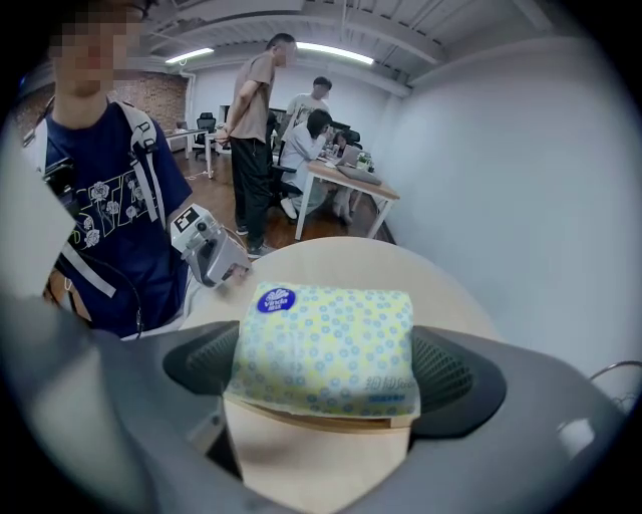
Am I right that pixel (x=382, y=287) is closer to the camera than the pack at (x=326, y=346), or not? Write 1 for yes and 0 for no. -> 0
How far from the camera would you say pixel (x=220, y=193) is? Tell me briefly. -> Roughly 175.4 cm.
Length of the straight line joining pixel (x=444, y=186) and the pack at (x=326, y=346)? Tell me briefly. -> 170.2 cm
